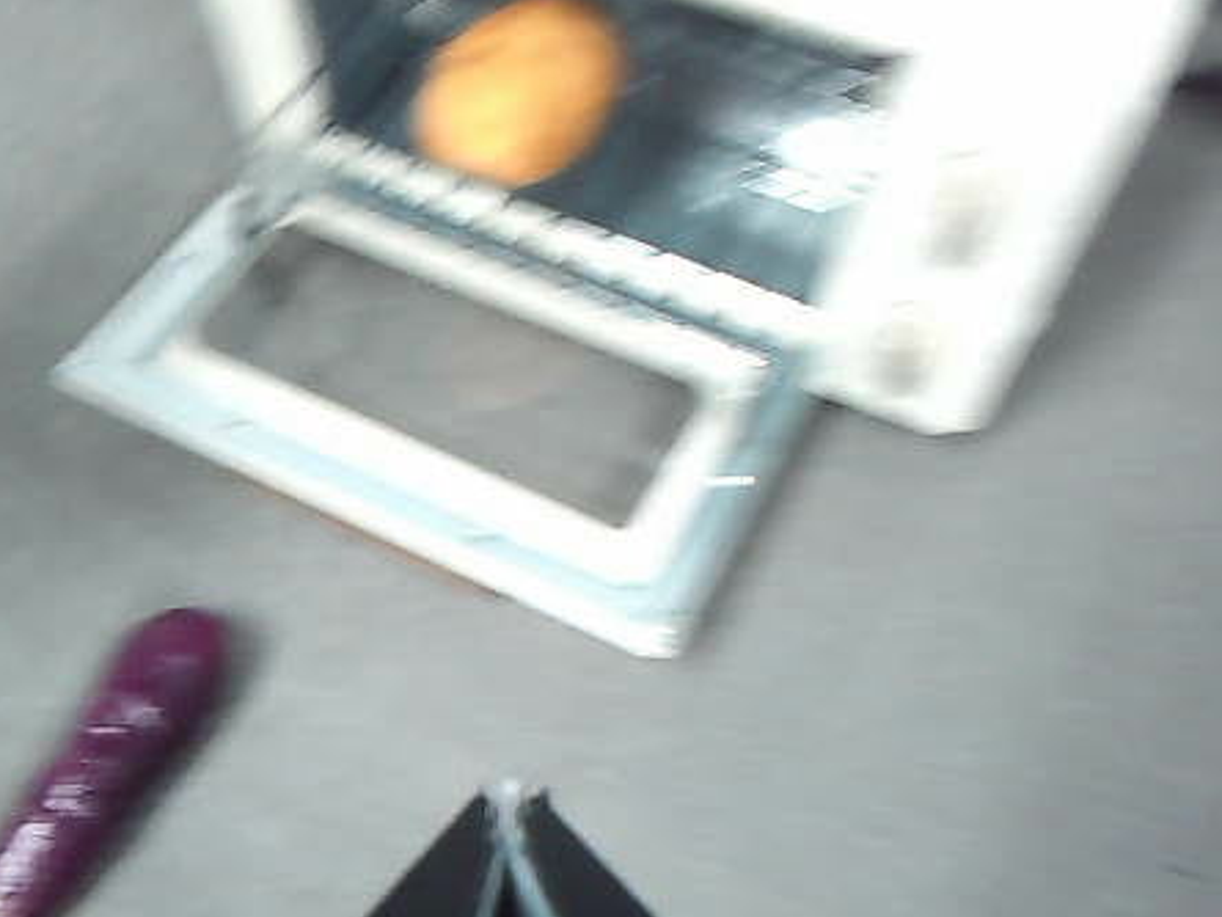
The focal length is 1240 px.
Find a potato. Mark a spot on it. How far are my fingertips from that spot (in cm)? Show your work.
Where the fingertips would meet: at (516, 822), depth ~ 13.4 cm
Potato: at (516, 97), depth ~ 49.5 cm
Ahead = object depth - fingertip depth = 49.5 - 13.4 = 36.1 cm
Right of the fingertips ~ 0.0 cm
Down from the fingertips ~ -21.9 cm
Straight-line distance = sqrt(ahead**2 + right**2 + down**2) = sqrt(36.1**2 + 0.0**2 + (-21.9)**2) = 42.2 cm
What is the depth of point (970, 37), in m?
0.39
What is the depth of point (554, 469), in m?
0.57
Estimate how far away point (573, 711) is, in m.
0.51
